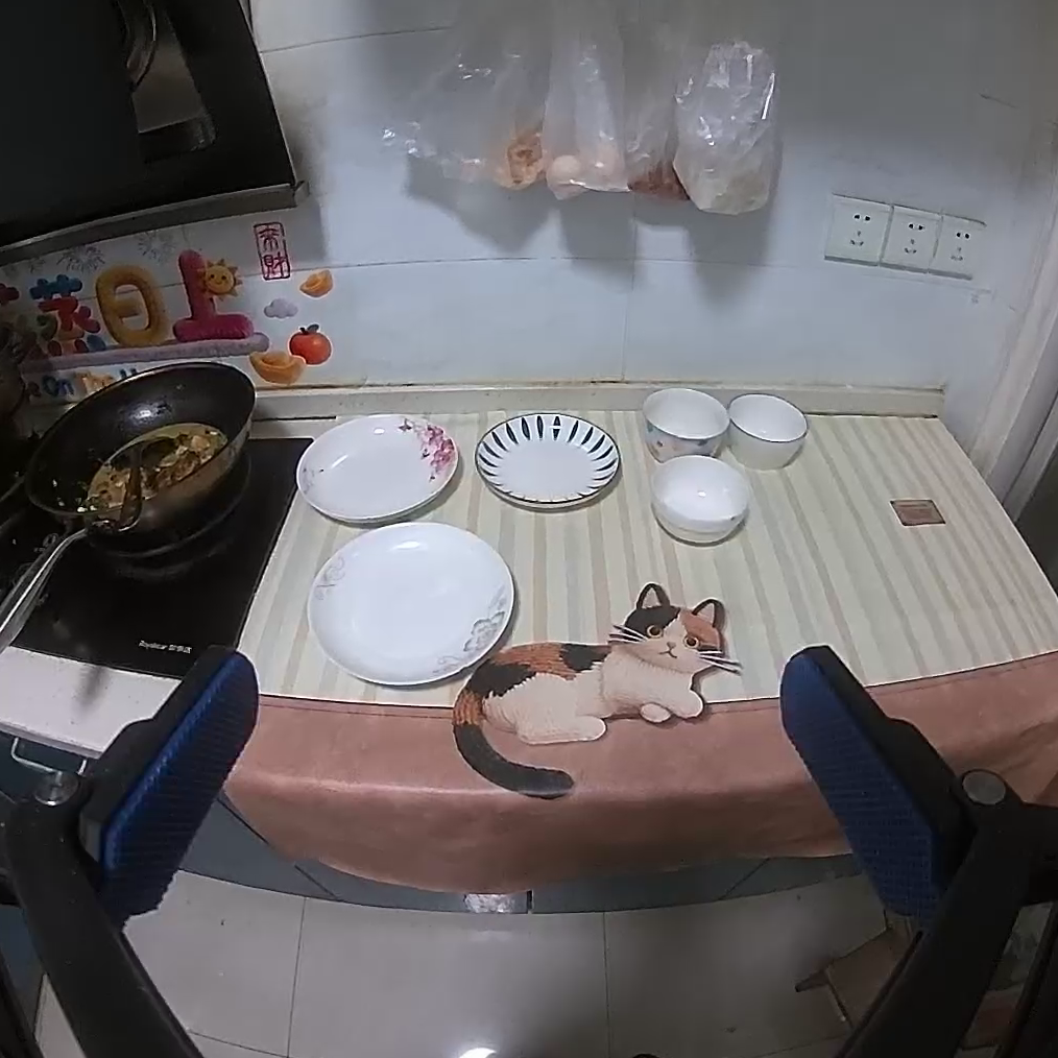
Between the black appliance seen at x=148, y=616 and the plain white bowl seen at x=699, y=498, how far is it? -> About 25.1 inches
Planning a pinch grasp on the plain white bowl seen at x=699, y=498: how wide is it? -> About 4.3 inches
What distance separates the plain white plate seen at x=409, y=602 from the camera? -> About 25.5 inches
How far away does the black appliance seen at x=148, y=616 sit from the point where this was shot? -> About 24.3 inches
